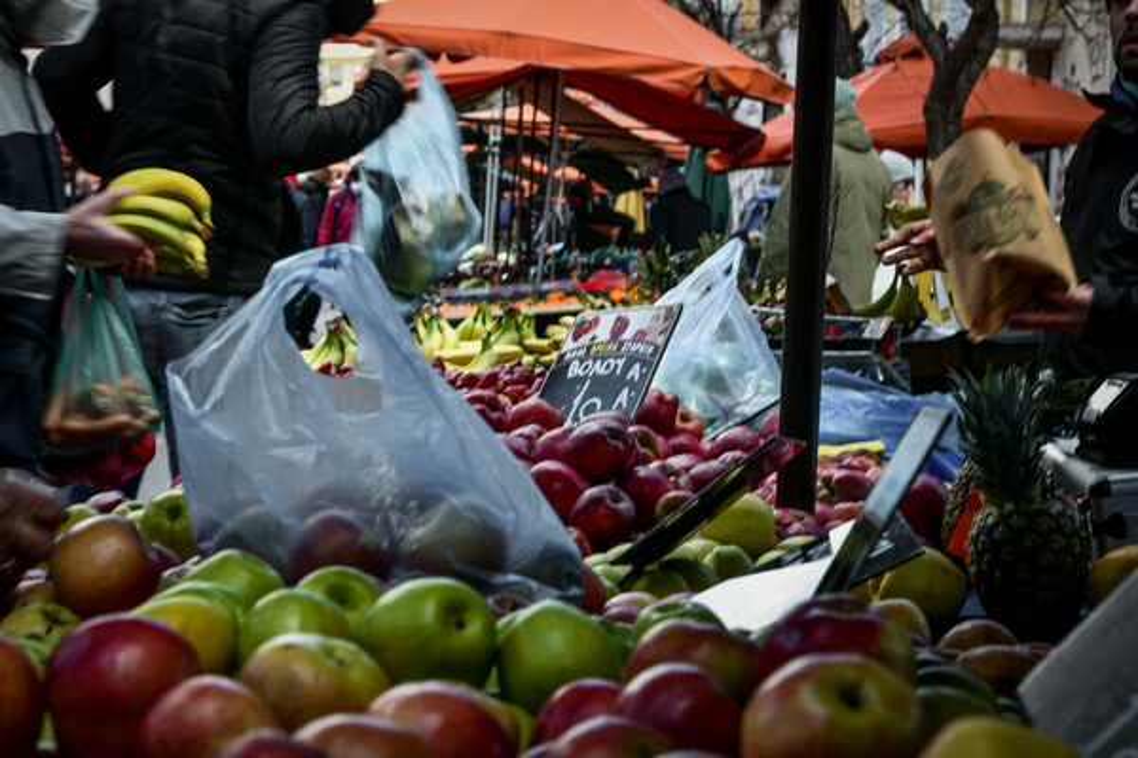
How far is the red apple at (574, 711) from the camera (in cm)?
120.2
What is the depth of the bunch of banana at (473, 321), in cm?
879.7
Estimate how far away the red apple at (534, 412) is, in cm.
339.1
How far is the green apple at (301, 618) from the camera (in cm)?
139.0
